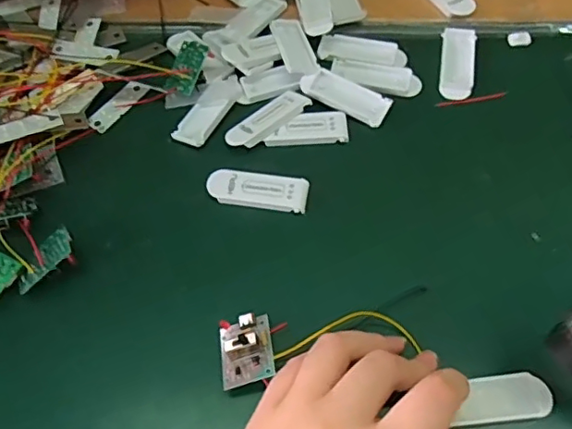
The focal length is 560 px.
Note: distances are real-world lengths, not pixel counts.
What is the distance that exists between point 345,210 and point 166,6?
20.4 centimetres

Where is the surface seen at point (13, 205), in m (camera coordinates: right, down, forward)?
(-0.155, -0.005, 0.313)

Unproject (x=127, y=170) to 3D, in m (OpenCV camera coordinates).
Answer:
(-0.096, -0.027, 0.338)

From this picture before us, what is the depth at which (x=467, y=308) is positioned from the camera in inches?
12.42

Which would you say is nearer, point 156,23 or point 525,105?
point 525,105

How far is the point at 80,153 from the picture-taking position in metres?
0.347

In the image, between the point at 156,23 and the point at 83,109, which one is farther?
the point at 156,23

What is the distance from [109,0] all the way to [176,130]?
0.437 ft

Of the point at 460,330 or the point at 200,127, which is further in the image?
the point at 200,127

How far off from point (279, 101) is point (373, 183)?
7.9 cm

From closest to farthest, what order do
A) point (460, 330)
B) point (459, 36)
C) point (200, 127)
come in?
point (460, 330) < point (200, 127) < point (459, 36)

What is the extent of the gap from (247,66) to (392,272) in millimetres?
160

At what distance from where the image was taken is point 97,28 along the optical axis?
0.392 metres

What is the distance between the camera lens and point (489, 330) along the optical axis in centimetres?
31.0

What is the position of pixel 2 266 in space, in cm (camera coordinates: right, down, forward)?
(-15.2, 2.8, 29.5)

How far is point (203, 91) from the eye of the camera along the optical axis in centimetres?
36.1

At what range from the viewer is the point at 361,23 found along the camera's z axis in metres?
0.393

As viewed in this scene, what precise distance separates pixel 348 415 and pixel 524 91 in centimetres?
24.3

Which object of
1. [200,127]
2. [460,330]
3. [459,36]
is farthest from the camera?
[459,36]

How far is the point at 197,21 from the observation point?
397 millimetres

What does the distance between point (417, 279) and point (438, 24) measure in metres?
0.181

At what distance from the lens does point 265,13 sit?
1.284 ft

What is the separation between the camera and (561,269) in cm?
30.2
